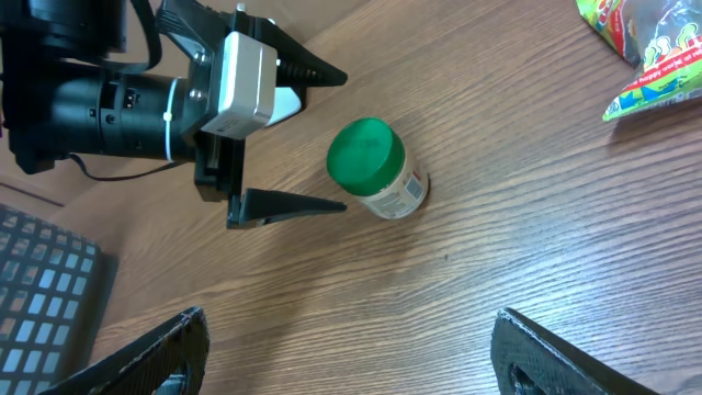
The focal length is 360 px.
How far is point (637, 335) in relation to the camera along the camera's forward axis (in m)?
0.22

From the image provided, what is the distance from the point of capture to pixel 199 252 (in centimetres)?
51.1

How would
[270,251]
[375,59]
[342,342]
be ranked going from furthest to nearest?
[375,59] → [270,251] → [342,342]

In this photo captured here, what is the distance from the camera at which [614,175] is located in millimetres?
266

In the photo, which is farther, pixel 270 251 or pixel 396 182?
pixel 270 251

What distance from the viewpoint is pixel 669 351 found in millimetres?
211

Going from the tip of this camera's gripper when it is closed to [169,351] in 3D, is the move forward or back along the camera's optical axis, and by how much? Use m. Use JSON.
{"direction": "back", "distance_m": 0.020}

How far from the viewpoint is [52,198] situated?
92.0 cm

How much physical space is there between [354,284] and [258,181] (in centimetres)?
23.2

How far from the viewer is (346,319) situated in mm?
338

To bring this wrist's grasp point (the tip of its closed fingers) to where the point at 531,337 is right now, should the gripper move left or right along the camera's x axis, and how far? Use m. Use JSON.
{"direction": "right", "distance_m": 0.039}

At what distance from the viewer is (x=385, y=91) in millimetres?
440

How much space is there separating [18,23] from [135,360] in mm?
222

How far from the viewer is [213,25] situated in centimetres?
18.5

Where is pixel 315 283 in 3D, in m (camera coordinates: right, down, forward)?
(-0.034, 0.092, 0.375)

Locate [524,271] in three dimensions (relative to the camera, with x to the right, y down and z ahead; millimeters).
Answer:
(136, 58, 272)

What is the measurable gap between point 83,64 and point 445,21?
37.9 centimetres

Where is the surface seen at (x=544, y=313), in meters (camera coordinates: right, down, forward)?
(0.141, 0.084, 0.254)

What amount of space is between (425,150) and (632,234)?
7.36 inches

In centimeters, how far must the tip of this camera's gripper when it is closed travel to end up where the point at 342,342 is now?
25.6

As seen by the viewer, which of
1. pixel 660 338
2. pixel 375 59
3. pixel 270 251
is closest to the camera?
pixel 660 338

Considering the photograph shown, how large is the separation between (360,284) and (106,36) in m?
0.28

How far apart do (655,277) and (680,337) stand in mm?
36

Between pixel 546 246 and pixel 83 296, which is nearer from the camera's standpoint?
pixel 546 246

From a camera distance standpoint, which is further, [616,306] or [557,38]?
[557,38]

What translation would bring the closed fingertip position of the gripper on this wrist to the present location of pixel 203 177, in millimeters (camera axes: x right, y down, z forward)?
(-90, -46, 126)

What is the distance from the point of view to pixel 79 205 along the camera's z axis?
0.86 meters
